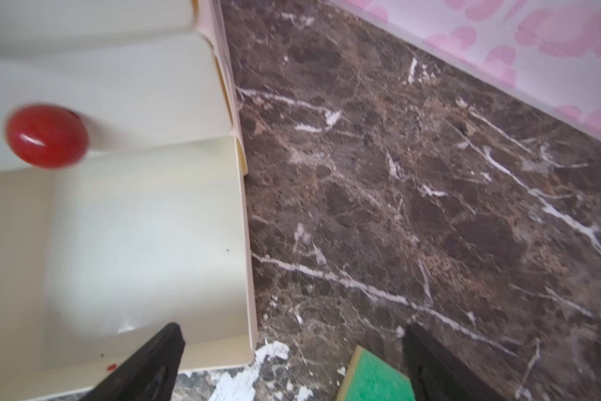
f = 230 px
<question>Side offset from my fingertips to the red knob at pixel <47, 137>? A rough figure will do.</question>
<answer>12 cm left</answer>
<question>image from the wrist: is it up or down to get on the red knob at pixel <47, 137></question>
<answer>up</answer>
<question>how much further does the gripper need to advance to be level with the red knob at pixel <47, 137>
A rough figure will do.</question>
<answer>around 5 cm</answer>
